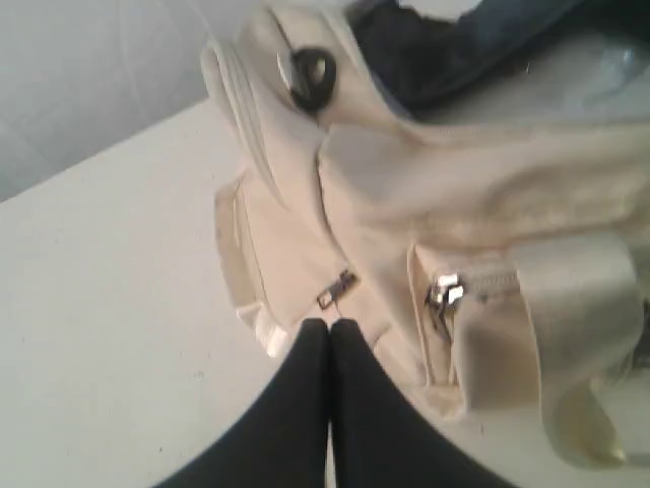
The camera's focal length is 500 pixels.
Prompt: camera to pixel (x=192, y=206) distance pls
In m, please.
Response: 0.546

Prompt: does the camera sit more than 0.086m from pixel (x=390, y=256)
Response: Yes.

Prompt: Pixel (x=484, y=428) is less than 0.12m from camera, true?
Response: No.

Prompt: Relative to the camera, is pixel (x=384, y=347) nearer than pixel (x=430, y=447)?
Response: No.

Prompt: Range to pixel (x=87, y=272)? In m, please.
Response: 0.520

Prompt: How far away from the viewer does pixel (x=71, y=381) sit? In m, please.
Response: 0.419

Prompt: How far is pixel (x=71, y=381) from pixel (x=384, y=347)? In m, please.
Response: 0.290

